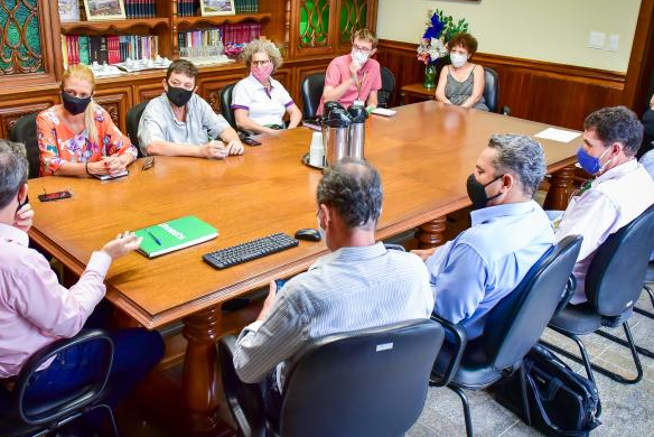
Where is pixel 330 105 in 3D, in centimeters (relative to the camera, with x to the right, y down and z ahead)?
(2, -52, 305)

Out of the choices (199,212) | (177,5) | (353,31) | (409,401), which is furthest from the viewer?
(353,31)

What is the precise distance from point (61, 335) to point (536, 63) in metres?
4.75

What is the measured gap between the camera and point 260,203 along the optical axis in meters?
2.66

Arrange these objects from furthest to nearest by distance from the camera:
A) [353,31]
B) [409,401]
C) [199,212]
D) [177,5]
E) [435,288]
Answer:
[353,31], [177,5], [199,212], [435,288], [409,401]

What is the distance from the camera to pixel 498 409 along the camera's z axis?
8.84ft

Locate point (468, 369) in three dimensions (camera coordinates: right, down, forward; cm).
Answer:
(46, 49, 217)

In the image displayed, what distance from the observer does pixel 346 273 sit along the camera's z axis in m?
1.53

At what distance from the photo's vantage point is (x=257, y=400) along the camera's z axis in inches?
69.6

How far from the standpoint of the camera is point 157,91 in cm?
488

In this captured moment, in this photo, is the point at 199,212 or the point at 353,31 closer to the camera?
the point at 199,212

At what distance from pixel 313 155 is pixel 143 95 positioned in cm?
219

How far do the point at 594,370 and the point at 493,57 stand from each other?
11.2 feet

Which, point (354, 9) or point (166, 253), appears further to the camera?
point (354, 9)

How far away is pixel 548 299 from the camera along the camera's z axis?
210cm

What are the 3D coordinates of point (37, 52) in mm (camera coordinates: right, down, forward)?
(-1940, -1116, 4253)

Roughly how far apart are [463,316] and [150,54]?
12.7 feet

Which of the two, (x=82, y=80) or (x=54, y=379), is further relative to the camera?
(x=82, y=80)

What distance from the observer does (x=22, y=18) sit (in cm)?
412

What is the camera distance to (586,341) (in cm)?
327

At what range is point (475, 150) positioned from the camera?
3662 mm

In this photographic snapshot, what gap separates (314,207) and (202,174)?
633 mm

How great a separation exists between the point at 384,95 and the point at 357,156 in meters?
2.12
